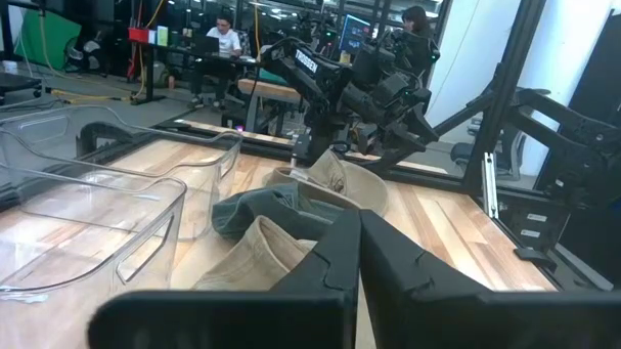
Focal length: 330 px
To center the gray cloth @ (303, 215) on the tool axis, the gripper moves 1.6 inches to the left and 4.5 inches down.
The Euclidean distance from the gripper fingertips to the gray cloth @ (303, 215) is 10.0 inches.
